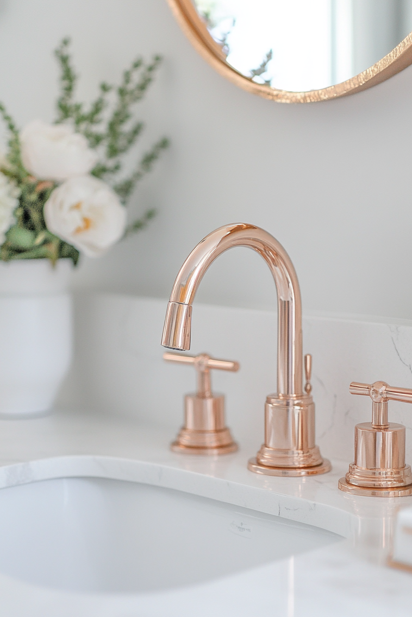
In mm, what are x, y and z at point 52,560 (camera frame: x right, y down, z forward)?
(-175, 290, 921)

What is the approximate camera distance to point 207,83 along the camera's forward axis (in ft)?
3.46

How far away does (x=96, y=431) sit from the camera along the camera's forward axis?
1.05m

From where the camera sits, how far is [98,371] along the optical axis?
1158 mm

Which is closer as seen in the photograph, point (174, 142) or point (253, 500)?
point (253, 500)

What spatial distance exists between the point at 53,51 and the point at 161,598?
961mm

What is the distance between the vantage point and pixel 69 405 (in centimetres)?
121

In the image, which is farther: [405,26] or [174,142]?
[174,142]

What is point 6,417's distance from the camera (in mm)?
1110

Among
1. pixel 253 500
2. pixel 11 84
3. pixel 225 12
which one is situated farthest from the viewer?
pixel 11 84

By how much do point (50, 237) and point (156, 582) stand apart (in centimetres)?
45

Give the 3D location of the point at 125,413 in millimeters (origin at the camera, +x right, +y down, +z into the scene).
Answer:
(-112, 147, 1118)

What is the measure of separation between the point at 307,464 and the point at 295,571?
0.83ft

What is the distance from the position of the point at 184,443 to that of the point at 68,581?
0.68ft

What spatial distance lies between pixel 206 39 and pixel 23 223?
0.33 m

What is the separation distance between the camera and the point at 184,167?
110cm

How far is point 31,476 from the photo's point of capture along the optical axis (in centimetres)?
90

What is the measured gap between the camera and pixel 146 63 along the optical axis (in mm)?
1127

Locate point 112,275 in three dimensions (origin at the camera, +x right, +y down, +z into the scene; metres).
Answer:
(-0.14, -0.05, 1.21)

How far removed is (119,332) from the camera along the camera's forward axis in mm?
1121

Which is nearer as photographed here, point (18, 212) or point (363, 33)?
point (363, 33)

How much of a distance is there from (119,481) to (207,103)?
500 millimetres

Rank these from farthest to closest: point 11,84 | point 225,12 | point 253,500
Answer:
point 11,84
point 225,12
point 253,500
